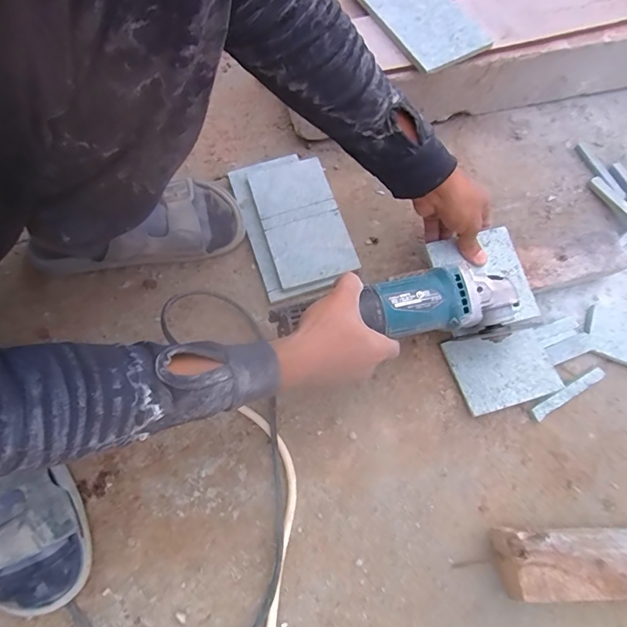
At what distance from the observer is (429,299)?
1.388ft

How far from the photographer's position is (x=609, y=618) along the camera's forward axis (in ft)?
1.487

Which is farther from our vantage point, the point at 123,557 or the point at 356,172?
the point at 356,172

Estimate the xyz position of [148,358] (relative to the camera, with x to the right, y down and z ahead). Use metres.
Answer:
(-0.118, 0.031, 0.305)

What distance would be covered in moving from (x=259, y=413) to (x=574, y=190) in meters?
0.526

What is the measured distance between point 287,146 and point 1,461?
517 mm

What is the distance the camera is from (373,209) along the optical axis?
594 mm

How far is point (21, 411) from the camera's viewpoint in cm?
24.6

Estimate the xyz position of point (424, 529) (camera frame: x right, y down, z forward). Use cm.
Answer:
(11.3, 22.0, 46.5)

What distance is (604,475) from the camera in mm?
500

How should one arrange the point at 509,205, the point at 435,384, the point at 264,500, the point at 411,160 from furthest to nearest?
the point at 509,205 → the point at 435,384 → the point at 264,500 → the point at 411,160

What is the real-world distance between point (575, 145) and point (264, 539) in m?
0.672

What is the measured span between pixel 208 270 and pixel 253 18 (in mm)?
297

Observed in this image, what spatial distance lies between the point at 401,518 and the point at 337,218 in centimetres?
35.1

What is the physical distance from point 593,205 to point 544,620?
0.499 m

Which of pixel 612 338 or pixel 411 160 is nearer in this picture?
pixel 411 160

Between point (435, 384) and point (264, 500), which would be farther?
point (435, 384)

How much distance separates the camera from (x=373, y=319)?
410 millimetres

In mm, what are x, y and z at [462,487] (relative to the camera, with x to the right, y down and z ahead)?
(157, 184, 482)

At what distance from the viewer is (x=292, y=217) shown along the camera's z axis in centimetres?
55.1

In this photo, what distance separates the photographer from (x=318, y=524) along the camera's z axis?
458mm

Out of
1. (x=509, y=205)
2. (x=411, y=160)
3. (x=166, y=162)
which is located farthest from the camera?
(x=509, y=205)

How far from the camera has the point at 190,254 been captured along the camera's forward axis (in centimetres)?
51.8
